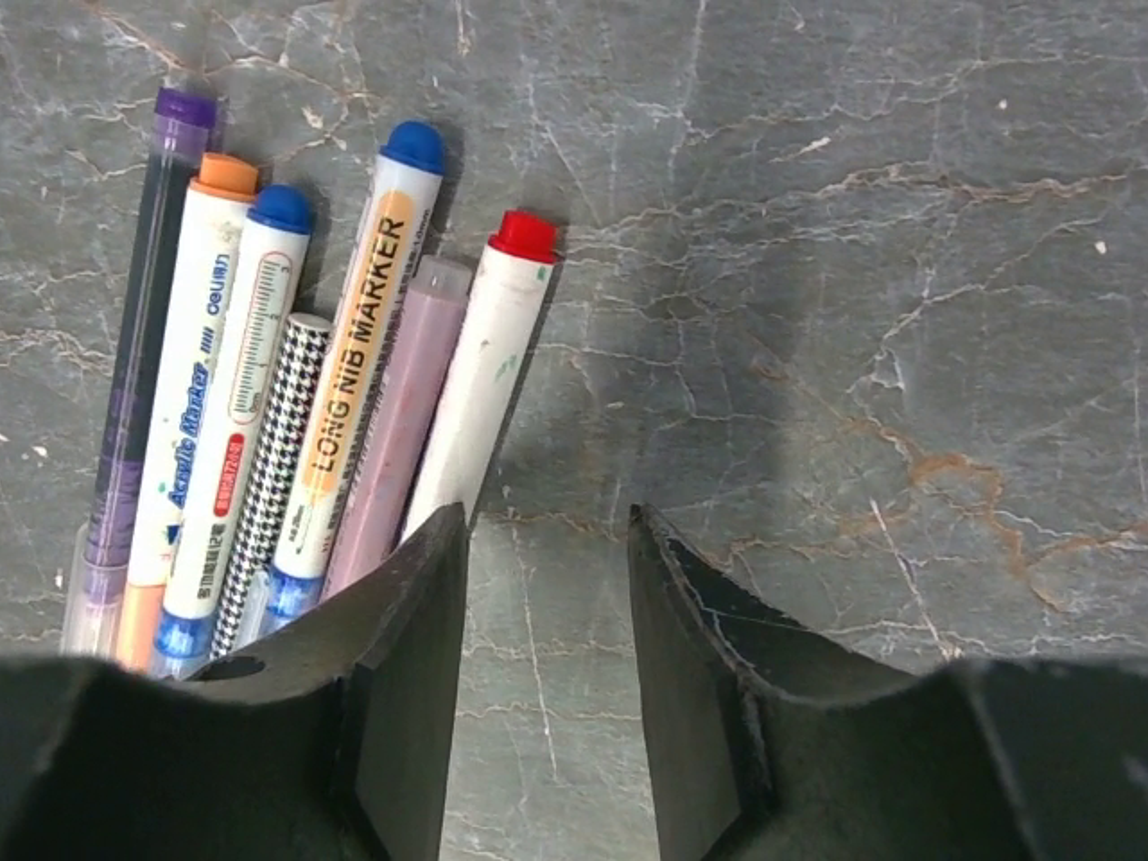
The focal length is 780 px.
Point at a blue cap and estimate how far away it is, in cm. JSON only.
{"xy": [415, 144], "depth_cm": 13.8}
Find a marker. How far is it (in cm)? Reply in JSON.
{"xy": [277, 234], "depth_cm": 14.4}
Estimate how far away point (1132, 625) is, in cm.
14.5
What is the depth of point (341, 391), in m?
0.150
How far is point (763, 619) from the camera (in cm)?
9.0
